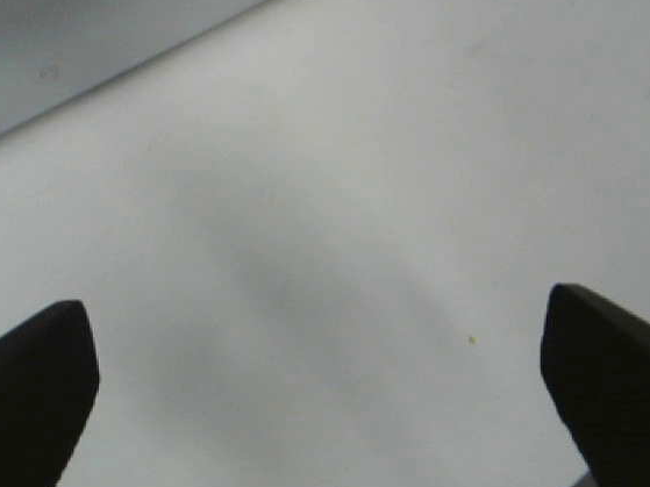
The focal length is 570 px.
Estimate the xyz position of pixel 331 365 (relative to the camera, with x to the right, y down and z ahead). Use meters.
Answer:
(0.003, 0.058, 0.274)

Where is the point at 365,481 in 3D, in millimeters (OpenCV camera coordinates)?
(18, 107, 262)

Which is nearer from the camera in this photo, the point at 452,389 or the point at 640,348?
the point at 640,348

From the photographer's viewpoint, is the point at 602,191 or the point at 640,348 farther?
the point at 602,191

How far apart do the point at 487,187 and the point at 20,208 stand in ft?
0.773

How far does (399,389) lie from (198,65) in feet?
0.644

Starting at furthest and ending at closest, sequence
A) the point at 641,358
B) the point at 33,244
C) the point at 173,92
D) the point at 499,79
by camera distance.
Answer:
1. the point at 499,79
2. the point at 173,92
3. the point at 33,244
4. the point at 641,358

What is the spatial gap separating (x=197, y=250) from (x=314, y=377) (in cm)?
8.3

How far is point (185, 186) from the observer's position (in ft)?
0.943

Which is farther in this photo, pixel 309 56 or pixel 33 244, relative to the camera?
pixel 309 56

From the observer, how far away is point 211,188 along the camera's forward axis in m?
0.289

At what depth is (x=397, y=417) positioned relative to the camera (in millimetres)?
271

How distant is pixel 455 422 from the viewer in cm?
27.4

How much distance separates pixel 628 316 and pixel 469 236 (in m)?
0.197

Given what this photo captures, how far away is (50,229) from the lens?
0.897 feet

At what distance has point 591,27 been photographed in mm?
347

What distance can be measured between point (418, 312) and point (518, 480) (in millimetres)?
88

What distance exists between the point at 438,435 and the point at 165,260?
153 mm

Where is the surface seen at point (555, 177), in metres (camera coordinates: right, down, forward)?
(0.126, -0.036, 0.317)

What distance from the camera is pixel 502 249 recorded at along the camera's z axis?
301 millimetres

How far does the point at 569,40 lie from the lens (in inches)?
13.48

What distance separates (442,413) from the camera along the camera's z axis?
0.275m

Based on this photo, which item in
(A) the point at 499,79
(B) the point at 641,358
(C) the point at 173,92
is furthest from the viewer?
(A) the point at 499,79
